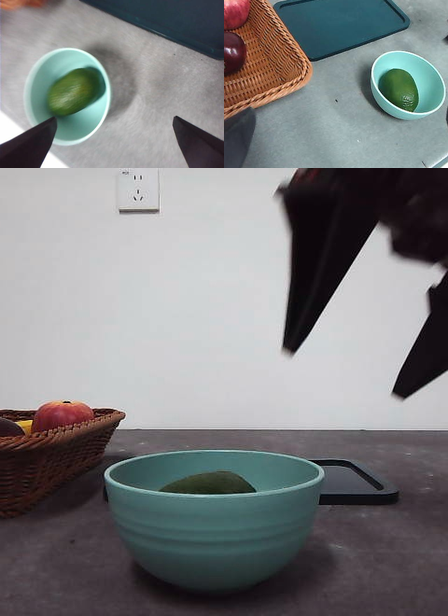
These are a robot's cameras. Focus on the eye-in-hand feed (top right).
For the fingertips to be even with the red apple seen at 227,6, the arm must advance 12.2 inches.
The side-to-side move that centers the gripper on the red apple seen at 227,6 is 7.8 inches left.
